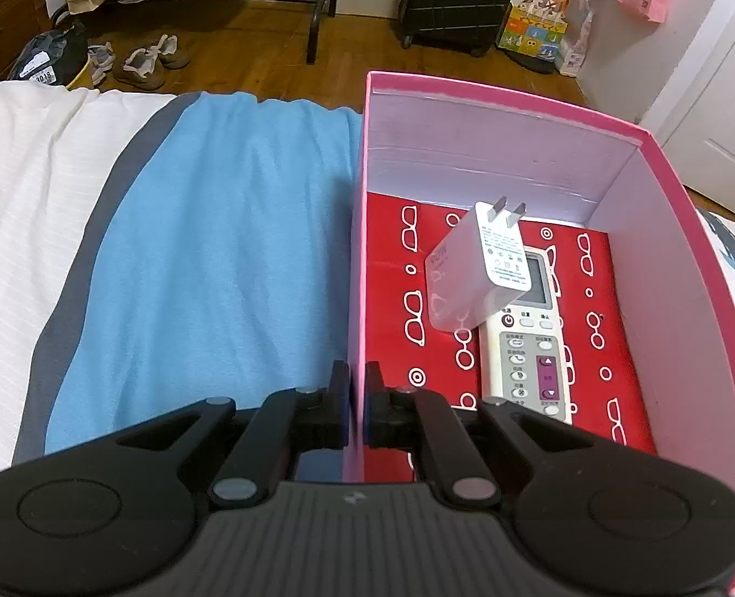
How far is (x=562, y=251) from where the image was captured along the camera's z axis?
0.273 metres

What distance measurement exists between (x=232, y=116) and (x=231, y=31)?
44.27 inches

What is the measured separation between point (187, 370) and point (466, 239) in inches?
6.68

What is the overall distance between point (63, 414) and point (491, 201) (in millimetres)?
317

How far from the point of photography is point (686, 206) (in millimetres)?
195

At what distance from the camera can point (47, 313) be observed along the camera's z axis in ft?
0.690

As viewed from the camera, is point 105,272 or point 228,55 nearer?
point 105,272

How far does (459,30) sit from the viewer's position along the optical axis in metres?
1.145

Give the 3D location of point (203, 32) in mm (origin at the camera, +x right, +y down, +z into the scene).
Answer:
(-553, -899, 1087)

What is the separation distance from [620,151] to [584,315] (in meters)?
0.121

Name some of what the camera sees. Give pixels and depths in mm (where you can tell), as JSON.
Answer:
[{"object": "white remote", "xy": [532, 353], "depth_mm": 220}, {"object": "door", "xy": [729, 102]}, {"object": "pink box", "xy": [355, 278]}, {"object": "white plug adapter", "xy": [477, 272], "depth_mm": 192}]

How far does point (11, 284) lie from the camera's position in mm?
210

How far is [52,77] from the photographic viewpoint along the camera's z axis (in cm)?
53.6

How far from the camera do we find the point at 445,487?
6.1cm

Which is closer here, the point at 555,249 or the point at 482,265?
the point at 482,265

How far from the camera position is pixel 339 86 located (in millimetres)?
1033

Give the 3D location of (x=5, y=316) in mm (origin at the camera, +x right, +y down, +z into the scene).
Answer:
(-250, 17, 200)

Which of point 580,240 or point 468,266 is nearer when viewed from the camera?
point 468,266
